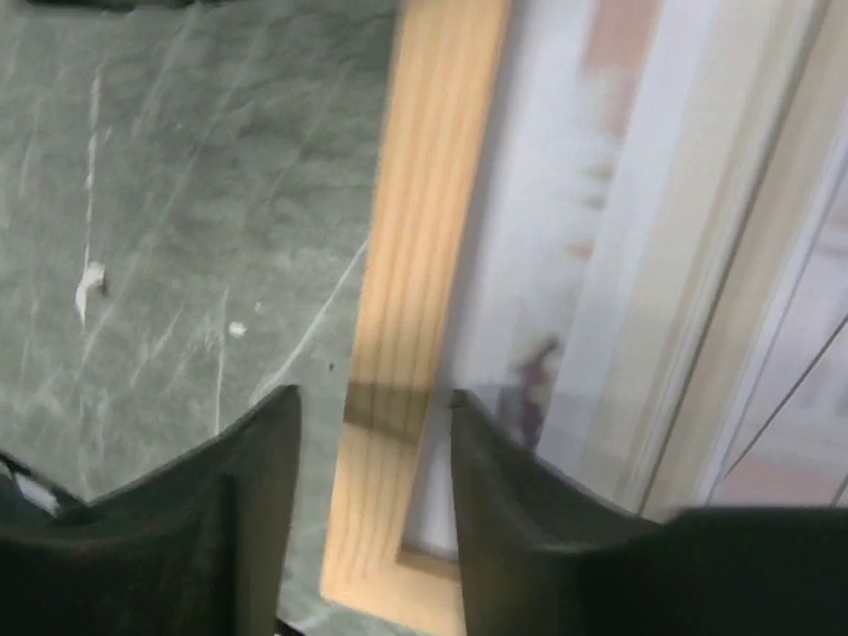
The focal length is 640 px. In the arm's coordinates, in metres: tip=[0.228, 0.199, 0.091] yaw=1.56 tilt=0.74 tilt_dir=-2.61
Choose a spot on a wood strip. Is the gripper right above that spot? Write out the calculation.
Wood strip: pixel (457, 3)
Where the gripper would land: (381, 394)
Offset right in the picture ≈ 0.017 m
Offset up in the picture ≈ 0.085 m
Picture right, in the arm's axes = (cos(yaw), sin(yaw)) = (cos(1.56), sin(1.56)) = (0.011, 1.000)
Picture up, in the arm's axes = (-sin(yaw), cos(yaw)) = (-1.000, 0.011)
Move = offset right · picture right + offset up · picture up = 0.017 · (0.011, 1.000) + 0.085 · (-1.000, 0.011) = (-0.085, 0.018) m
Goal = tip + move = (0.228, 0.199) + (-0.085, 0.018) = (0.143, 0.217) m
Distance to move = √((-0.085)² + 0.018²) = 0.087 m
Lined up (within 0.02 m)? 0.087 ≥ 0.02, so no
